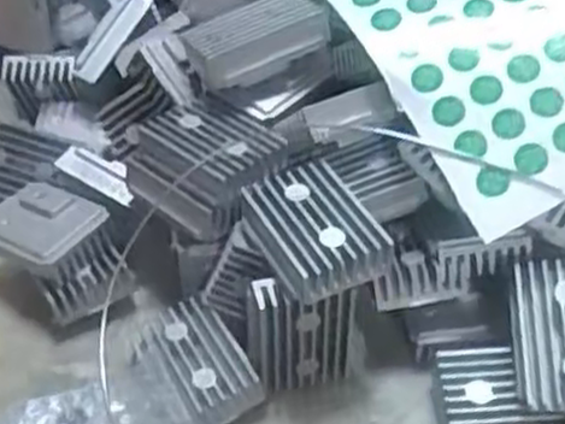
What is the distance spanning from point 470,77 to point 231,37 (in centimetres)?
8.3

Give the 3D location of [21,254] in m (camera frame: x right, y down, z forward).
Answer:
(-0.093, 0.015, 0.312)

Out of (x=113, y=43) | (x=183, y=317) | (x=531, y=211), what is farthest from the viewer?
(x=113, y=43)

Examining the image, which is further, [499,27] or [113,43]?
[113,43]

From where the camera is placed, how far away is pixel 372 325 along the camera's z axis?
32.0cm

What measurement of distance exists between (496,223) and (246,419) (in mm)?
101

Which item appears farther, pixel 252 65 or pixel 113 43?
pixel 113 43

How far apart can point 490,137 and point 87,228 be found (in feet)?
0.462

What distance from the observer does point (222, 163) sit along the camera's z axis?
292 millimetres

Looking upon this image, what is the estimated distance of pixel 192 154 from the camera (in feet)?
0.979

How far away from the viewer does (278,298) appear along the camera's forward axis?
0.899 ft

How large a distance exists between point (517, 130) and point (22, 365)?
18.3 centimetres

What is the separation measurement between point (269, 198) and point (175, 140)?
4.4 cm

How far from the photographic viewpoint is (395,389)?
296 millimetres

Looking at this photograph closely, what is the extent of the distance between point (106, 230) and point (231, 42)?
3.17 inches

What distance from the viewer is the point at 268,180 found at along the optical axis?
0.942 feet

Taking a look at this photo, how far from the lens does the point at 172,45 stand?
333mm

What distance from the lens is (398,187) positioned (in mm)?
298

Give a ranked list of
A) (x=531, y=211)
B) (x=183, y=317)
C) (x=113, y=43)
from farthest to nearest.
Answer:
(x=113, y=43) → (x=183, y=317) → (x=531, y=211)

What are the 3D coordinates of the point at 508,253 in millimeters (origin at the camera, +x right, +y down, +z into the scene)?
(73, 14, 289)

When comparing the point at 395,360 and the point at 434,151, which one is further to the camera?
the point at 395,360

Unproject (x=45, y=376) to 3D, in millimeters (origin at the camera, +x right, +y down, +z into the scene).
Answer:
(-82, 57, 301)

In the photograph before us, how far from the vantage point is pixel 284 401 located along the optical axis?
0.295 metres
